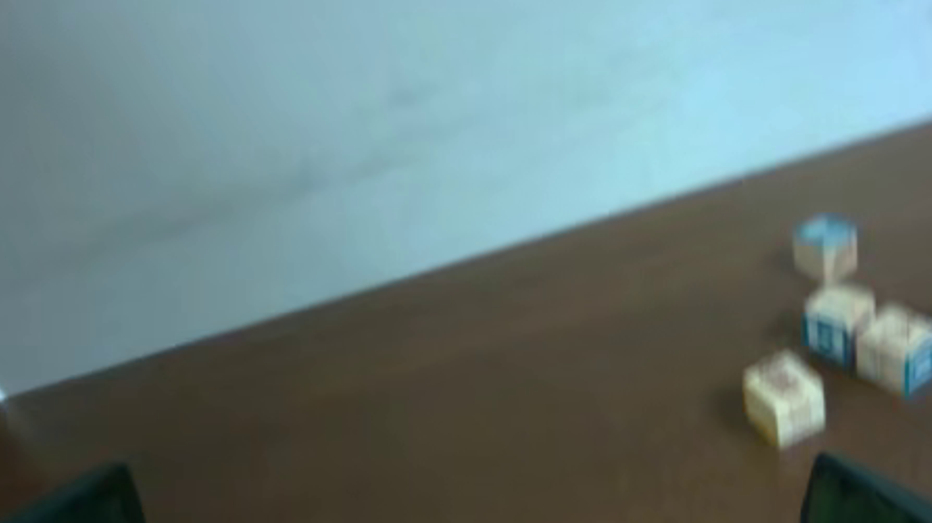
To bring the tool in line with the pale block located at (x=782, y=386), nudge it right.
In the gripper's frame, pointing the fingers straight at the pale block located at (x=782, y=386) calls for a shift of 17.0 centimeters right and 15.8 centimeters down.
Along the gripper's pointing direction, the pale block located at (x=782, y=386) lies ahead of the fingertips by 23.5 centimeters.
